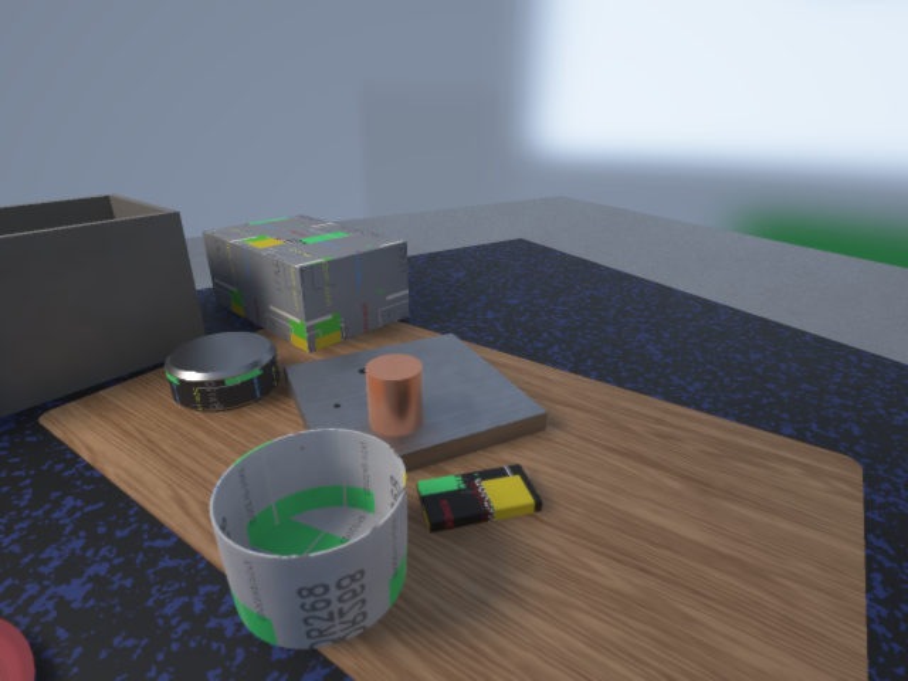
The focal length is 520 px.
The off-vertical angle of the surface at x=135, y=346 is 0 deg.
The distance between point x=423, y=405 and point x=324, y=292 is 173 millimeters.
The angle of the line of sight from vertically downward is 65 deg.
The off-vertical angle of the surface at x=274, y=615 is 2 deg.
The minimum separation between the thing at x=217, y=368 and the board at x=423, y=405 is 4 millimeters.
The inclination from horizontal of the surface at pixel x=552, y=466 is 0 deg.
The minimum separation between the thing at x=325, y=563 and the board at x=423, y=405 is 12 millimeters.
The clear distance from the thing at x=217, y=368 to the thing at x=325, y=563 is 138 millimeters.
